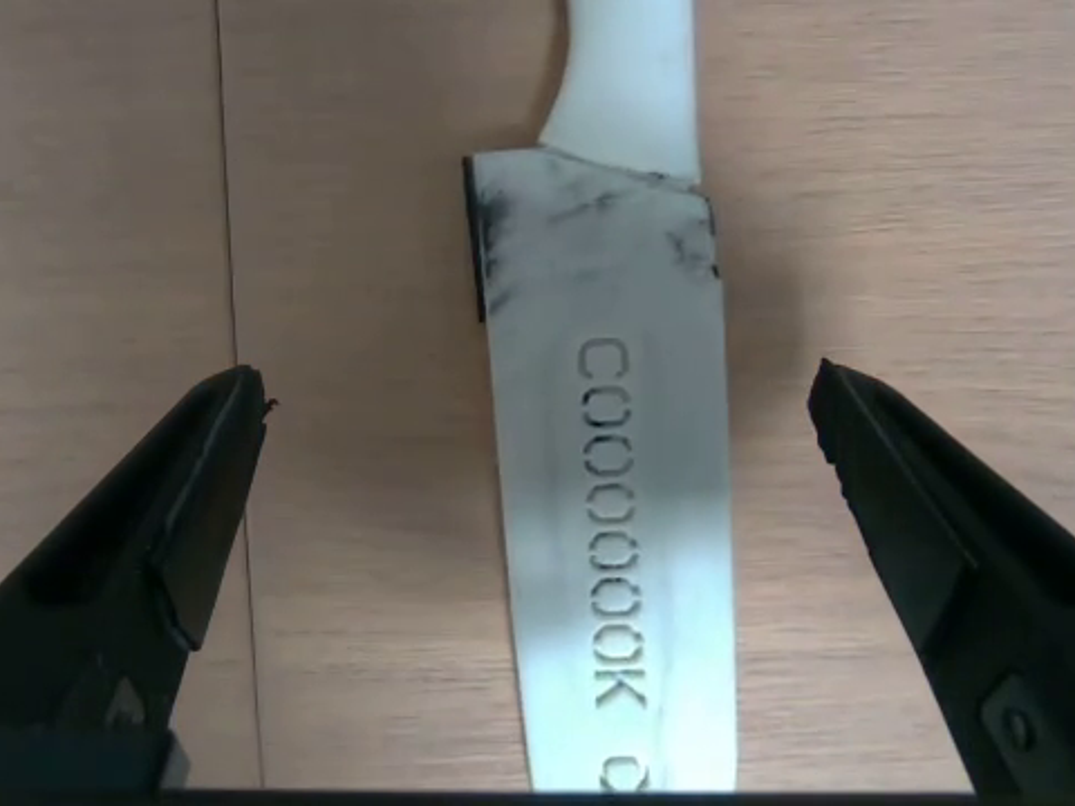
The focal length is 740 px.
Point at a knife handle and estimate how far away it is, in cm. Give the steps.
Pixel: (621, 113)
Edges: (561, 91), (693, 91)
Apparent size = 693 − 561 = 132 px
True size ≈ 2.6 cm
Depth = focal length × true size ÷ apparent size = 740 × 2.6 ÷ 132 = 14.6 cm
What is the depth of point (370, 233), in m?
0.15
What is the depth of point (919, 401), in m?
0.16
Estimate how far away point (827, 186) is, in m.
0.16
